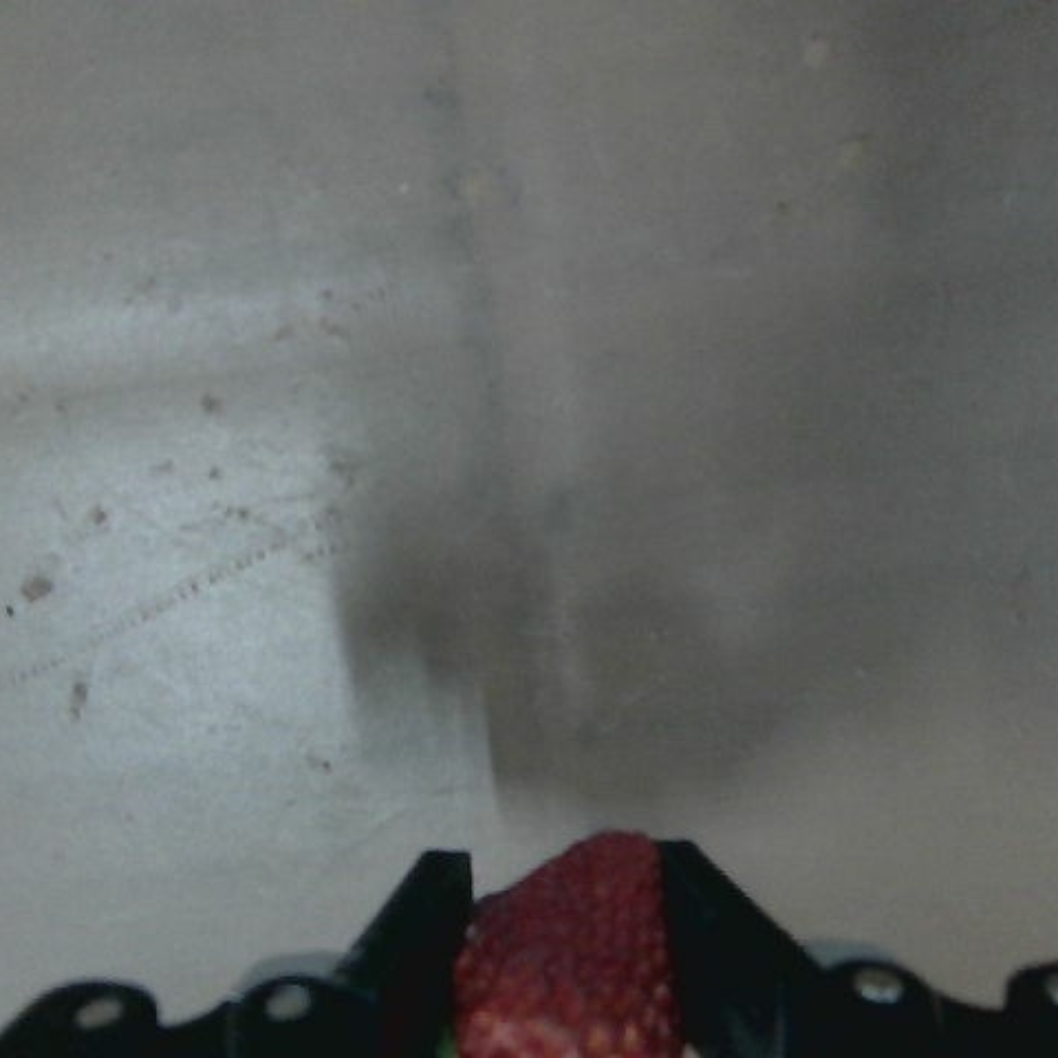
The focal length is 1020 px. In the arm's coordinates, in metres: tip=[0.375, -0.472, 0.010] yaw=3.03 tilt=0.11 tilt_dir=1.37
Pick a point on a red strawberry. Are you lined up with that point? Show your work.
Red strawberry: at (565, 959)
Where the gripper would land: (552, 873)
Error right in the picture ≈ -0.001 m
Error up in the picture ≈ 0.017 m, after correcting for the viewing angle (in raw pixels, the point is below the landing spot)
Picture right, in the arm's axes = (cos(yaw), sin(yaw)) = (cos(3.03), sin(3.03)) = (-0.994, 0.111)
Picture up, in the arm's axes = (-sin(yaw), cos(yaw)) = (-0.111, -0.994)
Move = error right × picture right + error up × picture up = -0.001 × (-0.994, 0.111) + 0.017 × (-0.111, -0.994) = (-0.001, -0.017) m
Target = tip + move = (0.375, -0.472) + (-0.001, -0.017) = (0.374, -0.489) m
Distance to move = √((-0.001)² + (-0.017)²) = 0.017 m
Lined up (within 0.02 m)? 0.017 < 0.02, so yes
